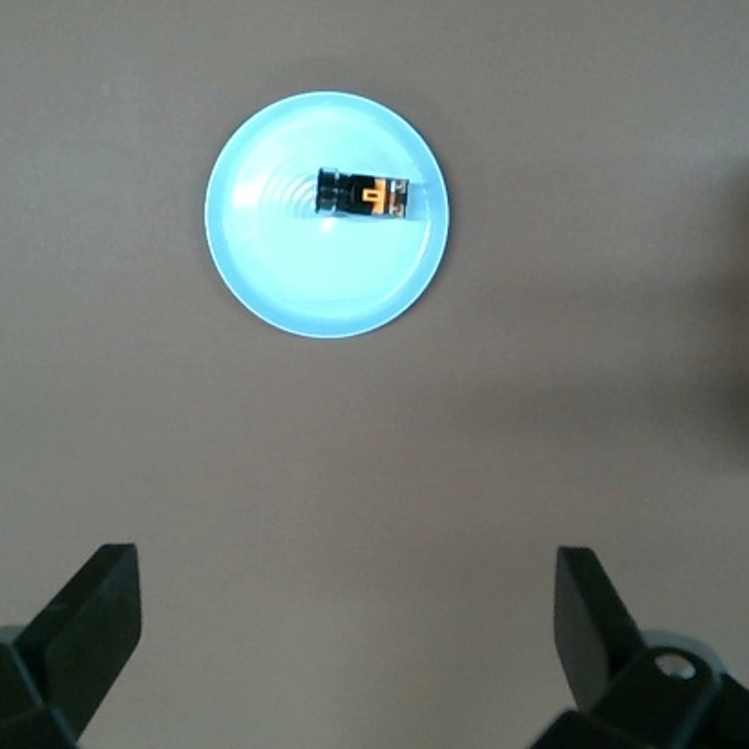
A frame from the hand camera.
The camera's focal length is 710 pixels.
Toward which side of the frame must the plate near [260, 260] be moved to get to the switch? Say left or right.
Right.
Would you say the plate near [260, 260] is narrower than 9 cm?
No.
